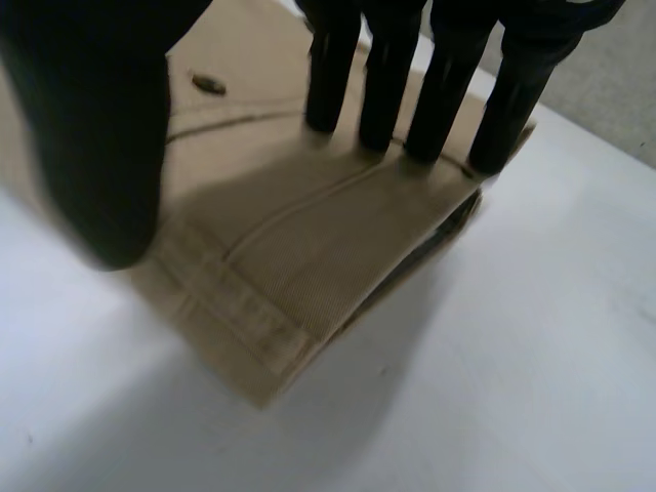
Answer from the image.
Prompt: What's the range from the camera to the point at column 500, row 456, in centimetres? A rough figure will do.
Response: 14 cm.

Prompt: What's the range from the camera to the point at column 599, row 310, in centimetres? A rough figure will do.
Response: 23 cm.

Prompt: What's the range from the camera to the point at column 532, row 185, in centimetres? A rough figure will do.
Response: 33 cm.

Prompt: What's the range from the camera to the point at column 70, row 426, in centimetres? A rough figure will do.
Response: 11 cm.

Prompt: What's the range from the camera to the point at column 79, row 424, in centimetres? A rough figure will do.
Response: 11 cm.

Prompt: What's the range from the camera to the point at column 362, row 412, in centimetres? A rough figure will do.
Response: 14 cm.

